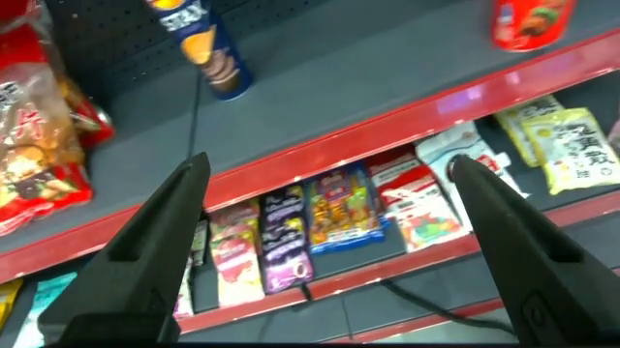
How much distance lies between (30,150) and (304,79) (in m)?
0.37

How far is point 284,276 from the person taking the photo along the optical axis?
2.266ft

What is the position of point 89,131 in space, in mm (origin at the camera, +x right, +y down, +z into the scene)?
(-348, -76, 512)

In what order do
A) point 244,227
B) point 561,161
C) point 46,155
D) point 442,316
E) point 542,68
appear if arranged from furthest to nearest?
point 442,316
point 244,227
point 561,161
point 46,155
point 542,68

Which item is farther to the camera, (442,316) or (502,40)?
(442,316)

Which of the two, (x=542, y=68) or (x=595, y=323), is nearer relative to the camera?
(x=595, y=323)

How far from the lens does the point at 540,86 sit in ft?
1.04

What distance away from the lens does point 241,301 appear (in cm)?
70.8

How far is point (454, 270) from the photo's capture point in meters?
0.94

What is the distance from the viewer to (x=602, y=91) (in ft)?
2.31

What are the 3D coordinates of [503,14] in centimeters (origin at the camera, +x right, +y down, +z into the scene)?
(18.6, -15.8, 30.3)

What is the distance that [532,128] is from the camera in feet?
2.22

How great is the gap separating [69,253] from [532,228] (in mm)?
512

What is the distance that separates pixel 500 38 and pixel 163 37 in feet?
1.61

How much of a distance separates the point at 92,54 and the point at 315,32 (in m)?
0.38

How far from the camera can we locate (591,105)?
0.69 m

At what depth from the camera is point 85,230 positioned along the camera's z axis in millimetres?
408

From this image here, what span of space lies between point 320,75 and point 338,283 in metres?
0.44

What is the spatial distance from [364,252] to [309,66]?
1.324 ft

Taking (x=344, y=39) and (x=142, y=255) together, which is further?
(x=344, y=39)

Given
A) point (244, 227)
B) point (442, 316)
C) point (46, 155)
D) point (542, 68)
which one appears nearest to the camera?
point (542, 68)

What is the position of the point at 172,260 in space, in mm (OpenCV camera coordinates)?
(-39, 24, 93)

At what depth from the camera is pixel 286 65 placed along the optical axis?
45.0cm
